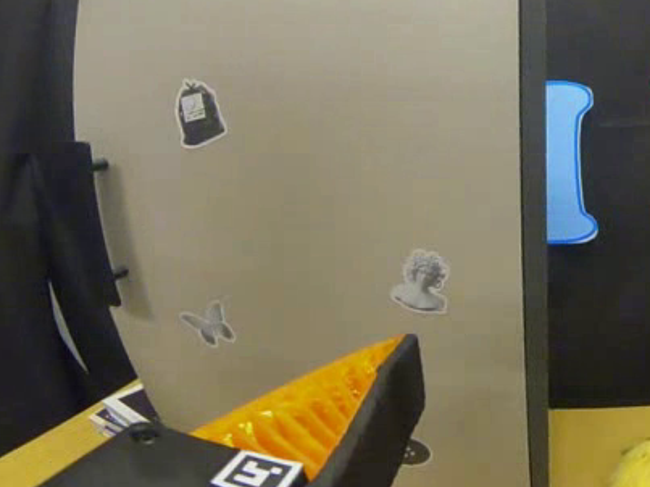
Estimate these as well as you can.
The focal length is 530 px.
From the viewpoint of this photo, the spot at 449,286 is 336 mm away.
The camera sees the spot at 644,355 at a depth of 802 mm.
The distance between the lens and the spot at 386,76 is 303 mm.
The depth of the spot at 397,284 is 350 mm.
